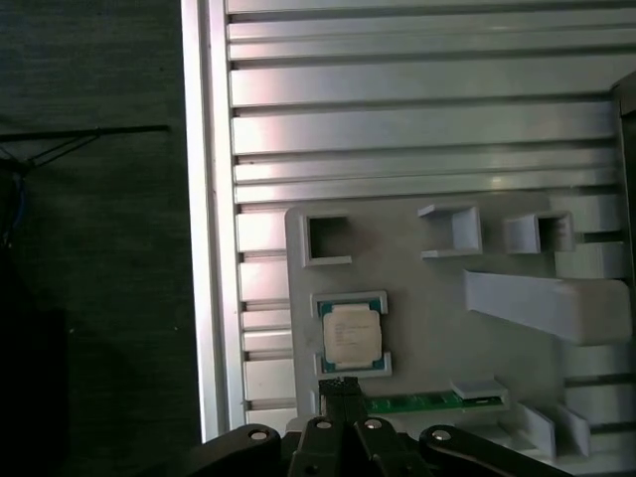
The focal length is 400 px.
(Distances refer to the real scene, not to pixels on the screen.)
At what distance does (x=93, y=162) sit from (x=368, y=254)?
44.68 inches

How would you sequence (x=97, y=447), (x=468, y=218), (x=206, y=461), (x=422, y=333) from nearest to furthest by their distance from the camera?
(x=206, y=461)
(x=468, y=218)
(x=422, y=333)
(x=97, y=447)

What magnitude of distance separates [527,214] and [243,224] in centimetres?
23.1

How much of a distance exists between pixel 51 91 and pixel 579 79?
1.37 meters

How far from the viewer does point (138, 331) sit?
1146mm

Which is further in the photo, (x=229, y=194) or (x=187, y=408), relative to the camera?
(x=187, y=408)

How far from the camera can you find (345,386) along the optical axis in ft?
0.50

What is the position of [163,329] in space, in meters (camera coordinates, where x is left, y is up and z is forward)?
(0.447, -0.254, 1.150)

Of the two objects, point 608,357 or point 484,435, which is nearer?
point 484,435

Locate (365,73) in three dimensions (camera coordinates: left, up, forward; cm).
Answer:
(-4.1, 14.1, 32.8)

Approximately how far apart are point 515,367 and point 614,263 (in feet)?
0.40

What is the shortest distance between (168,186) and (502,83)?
3.386ft

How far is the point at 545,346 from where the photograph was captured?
1.045 ft

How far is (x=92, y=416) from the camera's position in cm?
112.7

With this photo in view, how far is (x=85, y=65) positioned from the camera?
1185mm

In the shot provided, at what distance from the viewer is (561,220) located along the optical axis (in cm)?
28.6

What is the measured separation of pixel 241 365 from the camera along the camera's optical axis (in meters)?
0.32

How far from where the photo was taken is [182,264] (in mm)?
1162

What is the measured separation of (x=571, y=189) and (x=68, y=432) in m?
1.36

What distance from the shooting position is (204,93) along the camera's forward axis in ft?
1.07

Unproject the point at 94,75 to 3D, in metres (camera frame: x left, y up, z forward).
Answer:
(0.671, 0.508, 1.184)

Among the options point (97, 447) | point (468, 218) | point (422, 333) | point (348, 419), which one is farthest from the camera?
point (97, 447)

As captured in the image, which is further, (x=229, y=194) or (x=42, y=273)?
(x=42, y=273)
